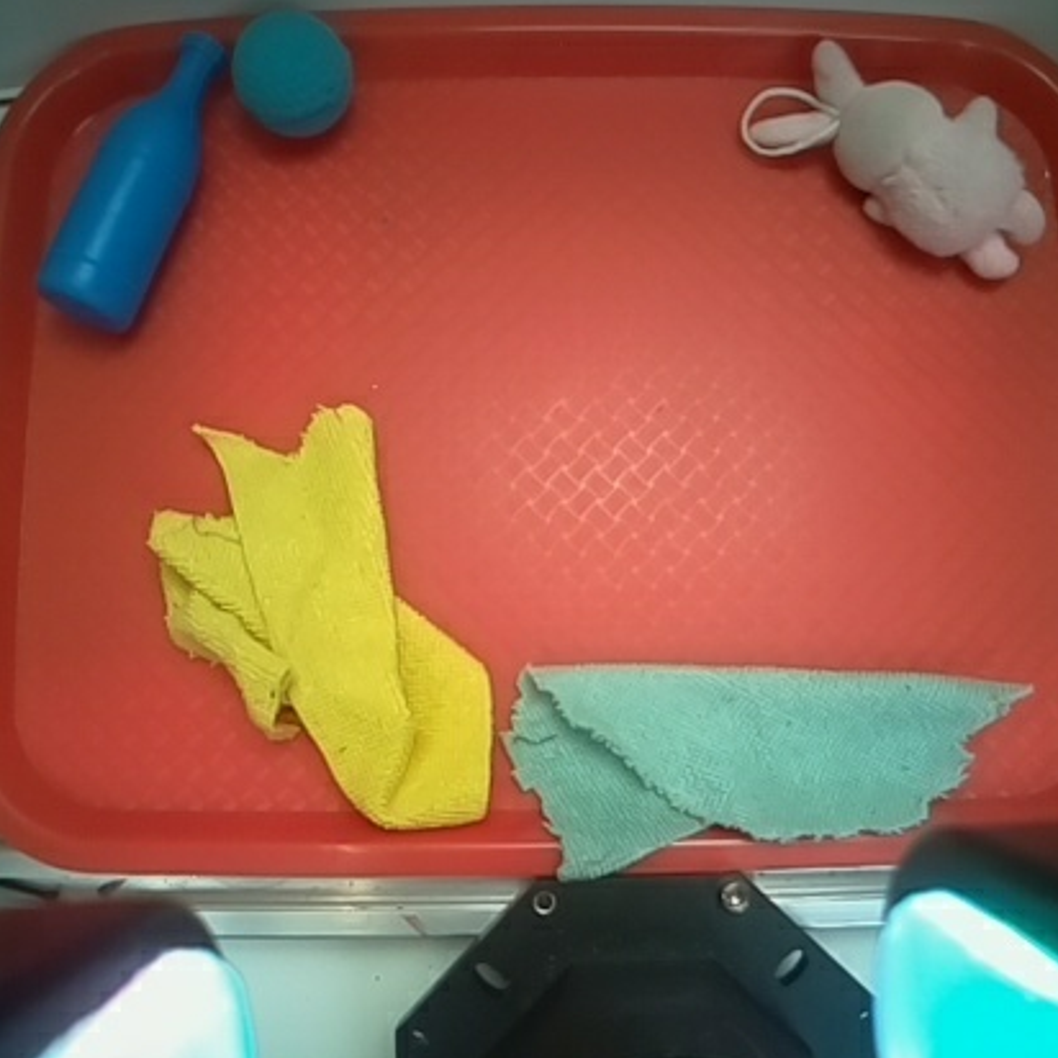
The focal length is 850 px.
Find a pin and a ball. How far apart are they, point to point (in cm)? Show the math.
Pin: at (129, 191), depth ≈ 29.4 cm
Ball: at (294, 75), depth ≈ 29.6 cm
Offset in the image plane ≈ 7.3 cm
Depth offset = 29.6 - 29.4 = 0.2 cm
Distance = √(offset in the image plane² + depth offset²) = √(7.3² + 0.2²) = 7.3 cm
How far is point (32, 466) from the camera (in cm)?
30.9
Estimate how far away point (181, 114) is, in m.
0.30
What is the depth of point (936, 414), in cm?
31.5
